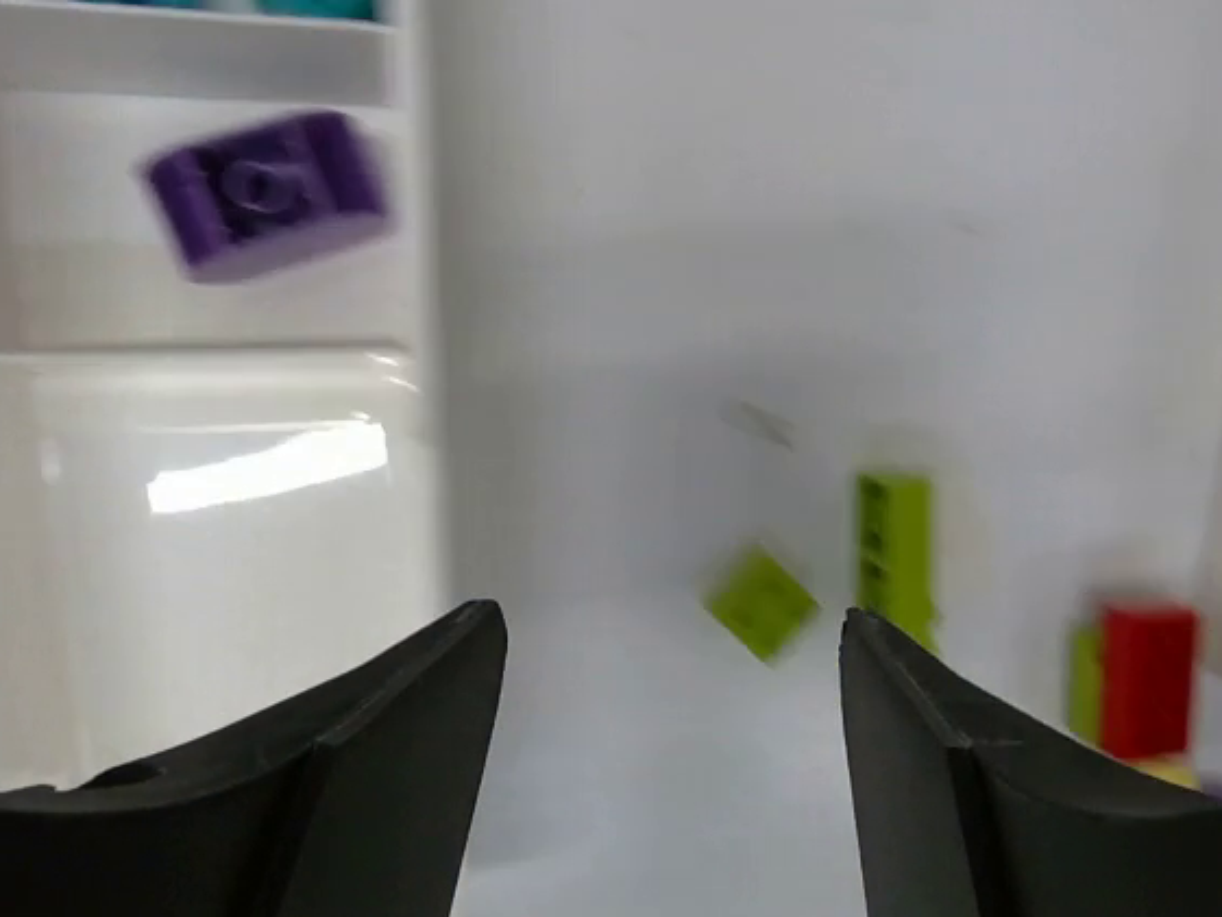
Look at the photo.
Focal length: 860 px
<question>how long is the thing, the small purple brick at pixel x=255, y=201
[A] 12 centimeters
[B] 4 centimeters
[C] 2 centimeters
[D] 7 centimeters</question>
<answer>[D]</answer>
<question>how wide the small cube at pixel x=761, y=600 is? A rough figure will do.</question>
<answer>4 centimeters.</answer>
